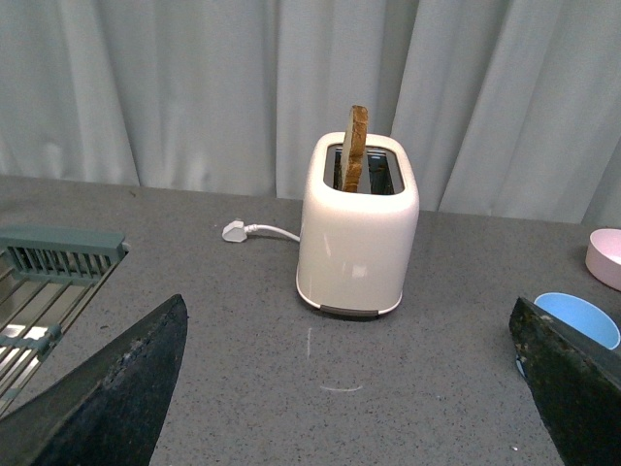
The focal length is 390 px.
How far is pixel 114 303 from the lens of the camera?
492 millimetres

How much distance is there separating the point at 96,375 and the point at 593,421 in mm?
93

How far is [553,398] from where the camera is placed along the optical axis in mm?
83

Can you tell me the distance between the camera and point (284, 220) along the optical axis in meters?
0.669

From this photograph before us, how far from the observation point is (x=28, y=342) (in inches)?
18.41

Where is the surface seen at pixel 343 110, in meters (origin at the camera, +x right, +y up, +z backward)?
(0.054, 0.210, -0.631)

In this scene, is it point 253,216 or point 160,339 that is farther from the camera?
point 253,216

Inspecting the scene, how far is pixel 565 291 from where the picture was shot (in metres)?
0.554

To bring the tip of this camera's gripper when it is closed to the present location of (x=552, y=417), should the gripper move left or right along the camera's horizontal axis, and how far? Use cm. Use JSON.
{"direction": "right", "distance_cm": 4.3}

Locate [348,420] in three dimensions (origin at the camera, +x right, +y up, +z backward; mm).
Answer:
(38, -176, -374)

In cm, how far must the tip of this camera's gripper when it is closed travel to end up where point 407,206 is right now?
32.3

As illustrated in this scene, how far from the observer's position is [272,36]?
59.3cm

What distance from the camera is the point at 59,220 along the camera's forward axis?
645 mm

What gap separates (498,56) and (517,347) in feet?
1.913

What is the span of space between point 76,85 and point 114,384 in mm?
736

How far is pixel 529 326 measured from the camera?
0.297 ft

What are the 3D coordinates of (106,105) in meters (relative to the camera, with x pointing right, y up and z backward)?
(-0.348, 0.228, -0.656)

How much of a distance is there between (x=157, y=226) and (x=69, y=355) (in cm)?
26.3

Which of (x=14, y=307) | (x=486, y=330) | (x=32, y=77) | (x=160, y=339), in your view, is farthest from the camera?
(x=32, y=77)

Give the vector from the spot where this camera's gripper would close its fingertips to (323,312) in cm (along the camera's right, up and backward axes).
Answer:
(0.7, -7.4, -38.9)

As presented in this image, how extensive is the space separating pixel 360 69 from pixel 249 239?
31.4cm

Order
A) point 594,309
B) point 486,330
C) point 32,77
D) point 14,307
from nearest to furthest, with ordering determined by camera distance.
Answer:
point 594,309 → point 486,330 → point 14,307 → point 32,77

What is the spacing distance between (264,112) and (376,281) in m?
0.370

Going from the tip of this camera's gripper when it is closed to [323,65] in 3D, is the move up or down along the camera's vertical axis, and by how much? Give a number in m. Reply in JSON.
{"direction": "up", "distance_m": 0.285}

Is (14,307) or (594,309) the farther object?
(14,307)

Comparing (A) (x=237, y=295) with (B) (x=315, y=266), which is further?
(A) (x=237, y=295)

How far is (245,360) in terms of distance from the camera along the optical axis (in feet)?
1.396
